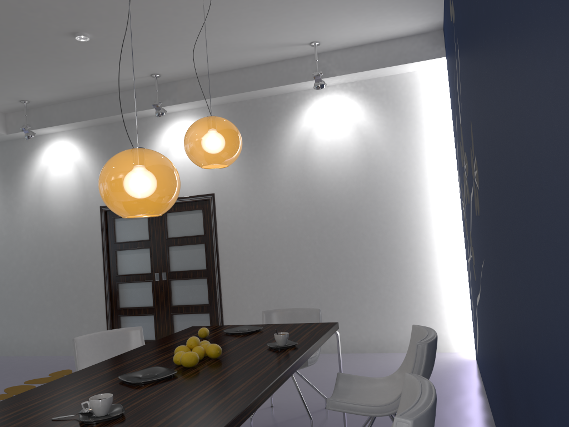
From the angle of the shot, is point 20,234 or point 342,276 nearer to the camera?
point 342,276

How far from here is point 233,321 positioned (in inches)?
246

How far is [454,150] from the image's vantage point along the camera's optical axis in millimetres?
5511

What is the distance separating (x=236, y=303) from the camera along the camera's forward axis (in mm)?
6234

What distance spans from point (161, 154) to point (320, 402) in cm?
280

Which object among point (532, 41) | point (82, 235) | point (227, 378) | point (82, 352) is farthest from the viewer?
point (82, 235)

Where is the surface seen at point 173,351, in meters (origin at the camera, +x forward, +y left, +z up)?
(2.86, 0.64, -0.80)

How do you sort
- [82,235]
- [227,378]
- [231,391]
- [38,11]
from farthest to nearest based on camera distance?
[82,235]
[38,11]
[227,378]
[231,391]

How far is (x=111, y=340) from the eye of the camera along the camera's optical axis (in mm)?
3685

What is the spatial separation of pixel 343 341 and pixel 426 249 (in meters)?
1.45

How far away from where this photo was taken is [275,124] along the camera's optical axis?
6.16m

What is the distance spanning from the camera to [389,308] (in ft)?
18.6

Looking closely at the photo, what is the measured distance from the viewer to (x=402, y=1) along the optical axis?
458 cm

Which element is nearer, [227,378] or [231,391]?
[231,391]

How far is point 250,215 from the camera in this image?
6.22 m

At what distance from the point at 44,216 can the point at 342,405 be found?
238 inches

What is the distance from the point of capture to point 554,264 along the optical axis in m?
1.13

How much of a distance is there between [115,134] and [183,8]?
295 centimetres

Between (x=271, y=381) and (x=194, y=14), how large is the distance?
3.60m

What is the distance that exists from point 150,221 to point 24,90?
2239 millimetres

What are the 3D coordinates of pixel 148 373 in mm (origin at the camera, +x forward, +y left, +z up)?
(2334, 643, -759)

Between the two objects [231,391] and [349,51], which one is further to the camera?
[349,51]

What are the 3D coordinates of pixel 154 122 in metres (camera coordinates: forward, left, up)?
(6.68, 1.77, 1.23)
